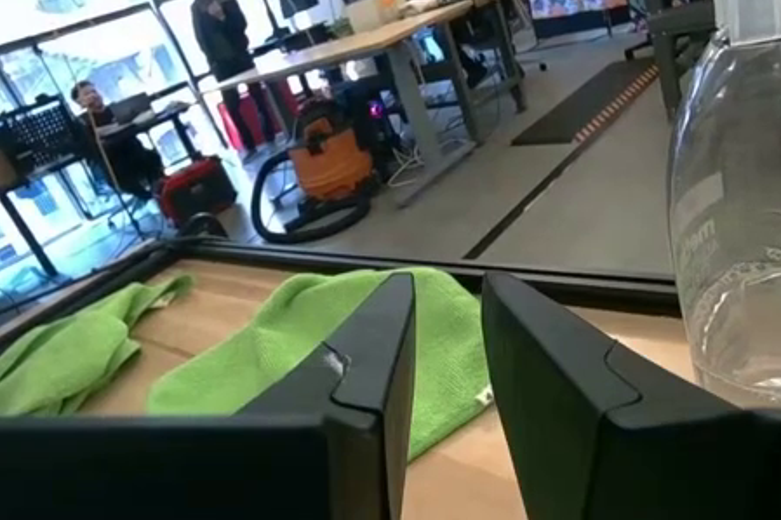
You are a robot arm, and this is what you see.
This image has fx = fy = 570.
Ignoring left-right and up-down, how far ahead of the fingers along the tool axis is the green towel at pixel (214,383)? Use cm. Leave out the unit. -> 26.1
Distance and direction, both horizontal and vertical, from the gripper's aim to the green towel at pixel (214,383)? Use cm. Leave out the unit. Use signs: + is right and up. -> (-15.9, -22.4)
